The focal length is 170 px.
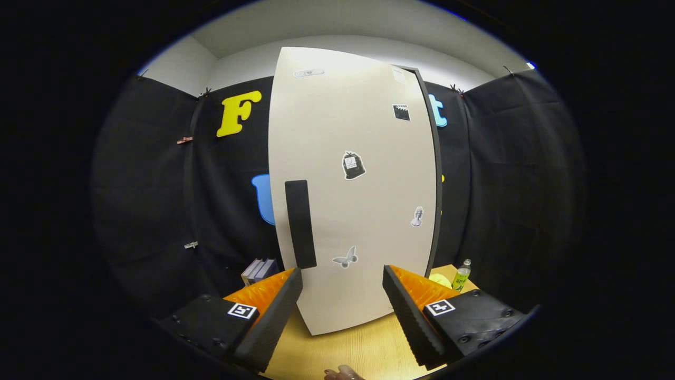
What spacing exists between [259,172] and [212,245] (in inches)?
21.88

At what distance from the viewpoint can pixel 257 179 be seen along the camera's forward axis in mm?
714

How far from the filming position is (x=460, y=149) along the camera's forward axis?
0.890 meters

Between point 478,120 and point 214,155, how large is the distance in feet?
5.377

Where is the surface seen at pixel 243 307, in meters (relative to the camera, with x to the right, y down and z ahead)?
(-0.054, 0.070, 0.064)

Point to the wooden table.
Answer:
(364,348)

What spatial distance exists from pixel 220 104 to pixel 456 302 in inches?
47.01

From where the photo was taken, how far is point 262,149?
0.730 meters

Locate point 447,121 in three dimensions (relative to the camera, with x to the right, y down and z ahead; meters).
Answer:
(0.675, -0.556, 0.856)

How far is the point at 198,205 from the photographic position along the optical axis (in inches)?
27.46

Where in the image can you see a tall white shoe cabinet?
(353, 190)

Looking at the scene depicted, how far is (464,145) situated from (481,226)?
62.4 centimetres

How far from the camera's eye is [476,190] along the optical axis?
895 millimetres

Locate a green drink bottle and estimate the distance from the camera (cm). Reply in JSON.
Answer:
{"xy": [462, 274], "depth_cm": 49.7}

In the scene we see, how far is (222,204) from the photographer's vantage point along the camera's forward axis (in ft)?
2.375

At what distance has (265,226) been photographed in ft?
2.518

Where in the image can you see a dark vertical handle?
(299, 223)

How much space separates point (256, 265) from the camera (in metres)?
0.529

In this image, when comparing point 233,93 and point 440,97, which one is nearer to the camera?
point 233,93

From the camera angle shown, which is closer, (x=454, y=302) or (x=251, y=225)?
(x=454, y=302)
